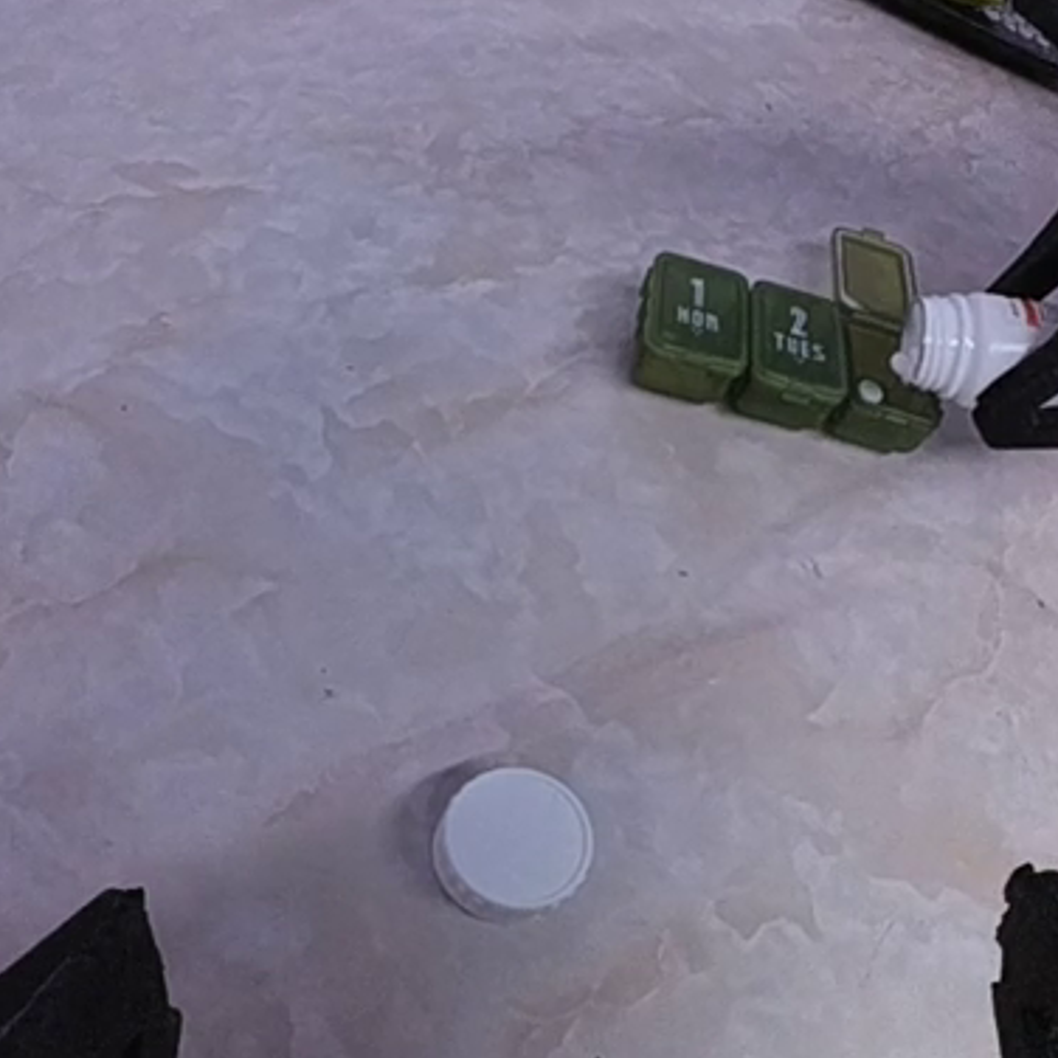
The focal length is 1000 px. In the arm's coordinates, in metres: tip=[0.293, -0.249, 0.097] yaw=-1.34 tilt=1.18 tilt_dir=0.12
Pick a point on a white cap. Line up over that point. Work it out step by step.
White cap: pixel (513, 837)
Spot straight below the gripper: (461, 1044)
Offset right in the image ≈ 0.007 m
Offset up in the image ≈ 0.039 m
Image right, in the arm's axes = (cos(yaw), sin(yaw)) = (cos(-1.34), sin(-1.34)) = (0.229, -0.973)
Image up, in the arm's axes = (-sin(yaw), cos(yaw)) = (0.973, 0.229)
Move = offset right * image right + offset up * image up = 0.007 * (0.229, -0.973) + 0.039 * (0.973, 0.229) = (0.040, 0.002) m
New position = tip + move = (0.293, -0.249) + (0.040, 0.002) = (0.333, -0.247) m
Length of the move = sqrt(0.040^2 + 0.002^2) = 0.040 m
Lined up already (within 0.02 m)? 0.040 >= 0.02, so no
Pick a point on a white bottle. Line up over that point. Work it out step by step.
White bottle: pixel (963, 341)
Spot straight below the gripper: (461, 1044)
Offset right in the image ≈ 0.118 m
Offset up in the image ≈ 0.162 m
Image right, in the arm's axes = (cos(yaw), sin(yaw)) = (cos(-1.34), sin(-1.34)) = (0.229, -0.973)
Image up, in the arm's axes = (-sin(yaw), cos(yaw)) = (0.973, 0.229)
Move = offset right * image right + offset up * image up = 0.118 * (0.229, -0.973) + 0.162 * (0.973, 0.229) = (0.185, -0.078) m
New position = tip + move = (0.293, -0.249) + (0.185, -0.078) = (0.478, -0.327) m
Length of the move = sqrt(0.185^2 + (-0.078)^2) = 0.201 m
Lined up already (within 0.02 m)? 0.201 >= 0.02, so no
